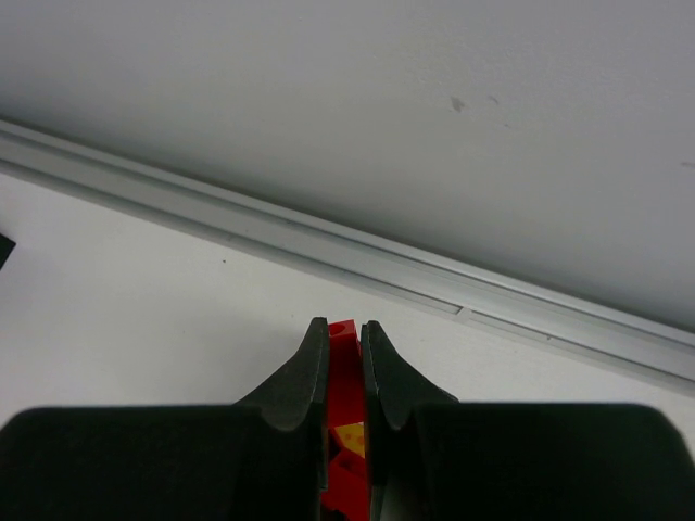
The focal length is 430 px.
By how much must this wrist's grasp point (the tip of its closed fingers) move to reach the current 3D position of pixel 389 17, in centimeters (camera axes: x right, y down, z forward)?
(1.9, -14.2, 5.8)

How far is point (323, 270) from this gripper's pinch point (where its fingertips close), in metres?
0.23

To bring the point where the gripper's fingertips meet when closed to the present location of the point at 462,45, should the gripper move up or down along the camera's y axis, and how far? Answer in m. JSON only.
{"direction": "up", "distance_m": 0.129}

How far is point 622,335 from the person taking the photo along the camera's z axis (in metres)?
0.36

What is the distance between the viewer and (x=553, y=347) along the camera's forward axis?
33.8 centimetres

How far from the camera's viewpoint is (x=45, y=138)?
16.88 inches

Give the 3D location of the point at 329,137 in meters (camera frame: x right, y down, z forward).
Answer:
(-0.018, -0.090, 0.301)

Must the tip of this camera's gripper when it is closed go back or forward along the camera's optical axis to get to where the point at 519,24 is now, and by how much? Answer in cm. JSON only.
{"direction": "forward", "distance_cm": 4.0}

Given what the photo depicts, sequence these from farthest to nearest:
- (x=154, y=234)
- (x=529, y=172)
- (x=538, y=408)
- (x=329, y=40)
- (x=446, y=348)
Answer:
1. (x=154, y=234)
2. (x=446, y=348)
3. (x=529, y=172)
4. (x=329, y=40)
5. (x=538, y=408)

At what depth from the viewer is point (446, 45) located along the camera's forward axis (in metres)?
0.21

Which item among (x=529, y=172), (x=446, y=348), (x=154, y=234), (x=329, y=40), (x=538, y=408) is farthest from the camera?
(x=154, y=234)

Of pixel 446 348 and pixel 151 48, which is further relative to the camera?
pixel 446 348

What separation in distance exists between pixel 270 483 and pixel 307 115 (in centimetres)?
26.9

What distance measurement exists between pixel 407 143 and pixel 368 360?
0.21 meters

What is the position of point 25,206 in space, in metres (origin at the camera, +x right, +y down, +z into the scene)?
(-0.295, -0.053, 0.378)

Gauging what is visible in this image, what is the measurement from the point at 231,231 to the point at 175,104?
114 millimetres

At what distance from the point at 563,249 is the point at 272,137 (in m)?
0.24

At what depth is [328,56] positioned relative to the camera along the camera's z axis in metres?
0.24

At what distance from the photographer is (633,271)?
0.32 metres

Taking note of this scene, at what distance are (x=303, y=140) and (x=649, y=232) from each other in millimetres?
246

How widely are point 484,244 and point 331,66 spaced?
192mm

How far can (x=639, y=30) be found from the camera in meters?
0.17

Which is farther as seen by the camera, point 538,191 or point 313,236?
point 313,236

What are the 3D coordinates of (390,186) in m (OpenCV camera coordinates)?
(0.027, -0.061, 0.329)

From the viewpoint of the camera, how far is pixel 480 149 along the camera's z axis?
264mm

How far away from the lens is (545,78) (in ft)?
0.68

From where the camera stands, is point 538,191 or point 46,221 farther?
point 46,221
